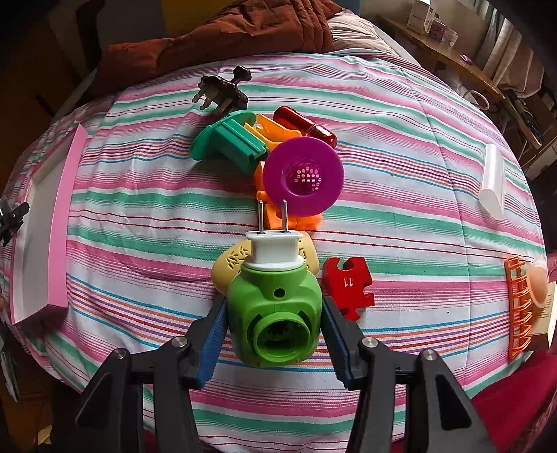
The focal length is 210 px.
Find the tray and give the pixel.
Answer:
[62, 223]

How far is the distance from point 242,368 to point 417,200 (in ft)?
0.714

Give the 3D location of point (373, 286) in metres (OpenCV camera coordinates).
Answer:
(0.078, 0.034, 0.153)

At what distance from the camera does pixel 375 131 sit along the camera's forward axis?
20.2 cm

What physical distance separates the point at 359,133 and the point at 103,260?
298 mm

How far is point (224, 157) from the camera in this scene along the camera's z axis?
0.635 ft

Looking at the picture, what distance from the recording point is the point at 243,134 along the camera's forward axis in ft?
0.539

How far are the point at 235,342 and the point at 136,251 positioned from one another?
13.0 cm

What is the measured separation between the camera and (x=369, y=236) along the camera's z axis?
0.546ft

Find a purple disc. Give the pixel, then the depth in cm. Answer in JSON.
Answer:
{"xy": [303, 174], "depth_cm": 14.4}

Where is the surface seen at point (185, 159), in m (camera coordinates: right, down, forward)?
(-0.091, -0.087, 0.195)

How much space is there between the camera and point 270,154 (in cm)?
14.3

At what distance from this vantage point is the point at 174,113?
0.723 ft

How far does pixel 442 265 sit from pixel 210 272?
20.8 cm

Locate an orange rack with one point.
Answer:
(520,307)

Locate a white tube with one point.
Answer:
(493, 181)

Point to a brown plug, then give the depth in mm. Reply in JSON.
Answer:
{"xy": [219, 92], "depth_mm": 170}

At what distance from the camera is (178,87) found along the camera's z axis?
0.241 metres

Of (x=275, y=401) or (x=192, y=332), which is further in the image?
(x=275, y=401)

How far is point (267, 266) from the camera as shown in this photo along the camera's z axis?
0.314ft

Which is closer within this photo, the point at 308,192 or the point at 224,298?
the point at 224,298

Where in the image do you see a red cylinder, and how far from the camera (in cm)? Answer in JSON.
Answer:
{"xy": [305, 127], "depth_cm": 18.0}
